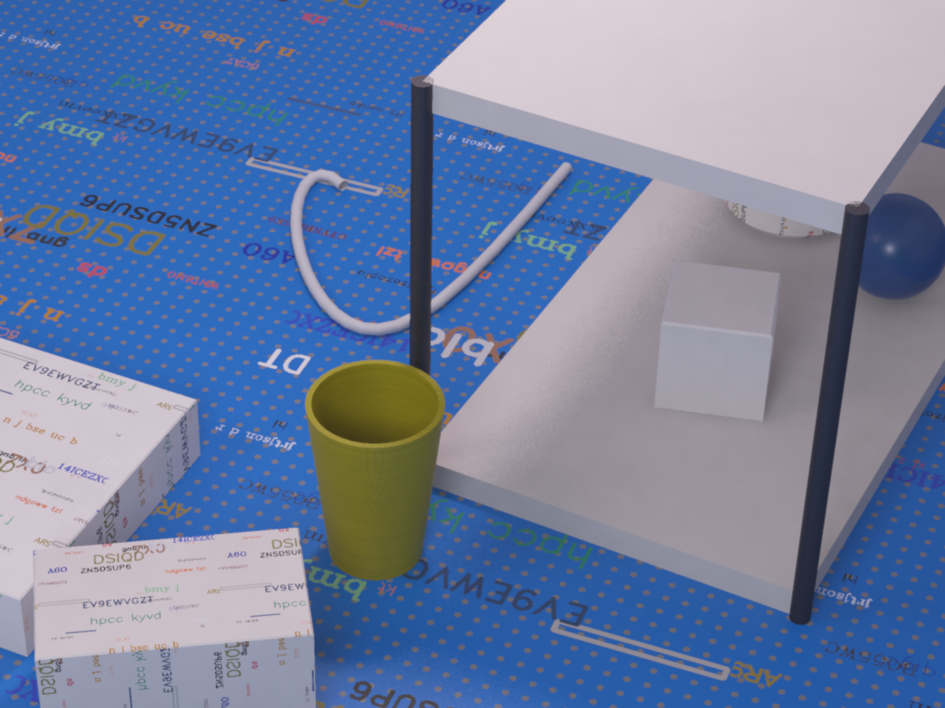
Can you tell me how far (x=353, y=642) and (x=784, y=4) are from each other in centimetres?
36.9

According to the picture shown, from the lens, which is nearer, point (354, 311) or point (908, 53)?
point (908, 53)

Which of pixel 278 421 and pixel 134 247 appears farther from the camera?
pixel 134 247

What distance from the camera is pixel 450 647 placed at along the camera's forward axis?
1.17m

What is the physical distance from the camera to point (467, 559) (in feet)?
4.01

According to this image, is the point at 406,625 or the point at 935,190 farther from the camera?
the point at 935,190

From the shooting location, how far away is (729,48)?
115.0 centimetres

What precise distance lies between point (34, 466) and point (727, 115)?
1.260ft

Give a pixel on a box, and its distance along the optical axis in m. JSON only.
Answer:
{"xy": [175, 624], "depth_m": 1.083}

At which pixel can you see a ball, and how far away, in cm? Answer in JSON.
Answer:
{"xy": [902, 248], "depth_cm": 133.6}

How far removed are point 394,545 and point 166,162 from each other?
0.40m

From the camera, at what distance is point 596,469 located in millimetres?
1256

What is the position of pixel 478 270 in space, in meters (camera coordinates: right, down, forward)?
(0.003, -0.048, 1.409)

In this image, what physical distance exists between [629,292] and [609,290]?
0.01 m

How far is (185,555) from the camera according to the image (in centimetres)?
111.9

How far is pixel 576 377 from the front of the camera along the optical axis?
1315mm

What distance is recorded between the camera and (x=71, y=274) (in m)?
1.41

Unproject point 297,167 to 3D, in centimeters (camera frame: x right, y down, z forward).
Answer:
(-10.7, -11.4, 149.8)

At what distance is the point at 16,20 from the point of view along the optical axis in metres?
1.63
